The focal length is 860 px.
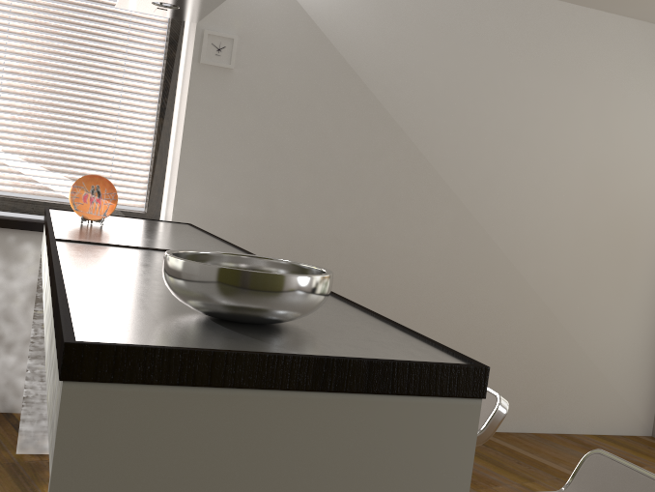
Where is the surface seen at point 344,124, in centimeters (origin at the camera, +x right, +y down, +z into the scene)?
(10, -70, 491)

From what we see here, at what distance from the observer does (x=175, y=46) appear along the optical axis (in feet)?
15.8

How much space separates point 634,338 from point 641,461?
886 millimetres

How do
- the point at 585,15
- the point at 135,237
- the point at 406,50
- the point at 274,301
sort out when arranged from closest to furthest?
the point at 274,301
the point at 135,237
the point at 406,50
the point at 585,15

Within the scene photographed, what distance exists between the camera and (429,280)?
518cm

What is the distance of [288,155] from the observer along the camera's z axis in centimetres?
482

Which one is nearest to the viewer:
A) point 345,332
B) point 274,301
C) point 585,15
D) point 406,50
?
point 274,301

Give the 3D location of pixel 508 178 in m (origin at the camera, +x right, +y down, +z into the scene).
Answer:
(1.13, -0.42, 5.28)

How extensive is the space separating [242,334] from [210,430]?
0.67 ft

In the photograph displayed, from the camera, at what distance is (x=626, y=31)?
5.45 metres

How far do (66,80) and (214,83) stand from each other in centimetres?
81

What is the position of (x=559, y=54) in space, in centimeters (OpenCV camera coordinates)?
(147, -121, 531)

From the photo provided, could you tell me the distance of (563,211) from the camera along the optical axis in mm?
5436

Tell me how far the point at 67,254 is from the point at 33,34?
2797mm

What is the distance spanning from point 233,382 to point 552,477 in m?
3.80

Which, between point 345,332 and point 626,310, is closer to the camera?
point 345,332

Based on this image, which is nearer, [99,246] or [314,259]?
[99,246]

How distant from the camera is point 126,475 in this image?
123 centimetres

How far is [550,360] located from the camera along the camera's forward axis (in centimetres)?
552

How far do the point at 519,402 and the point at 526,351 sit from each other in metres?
0.33

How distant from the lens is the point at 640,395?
5775 mm

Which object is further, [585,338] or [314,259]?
[585,338]

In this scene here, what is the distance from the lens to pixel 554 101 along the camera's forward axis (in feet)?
17.5
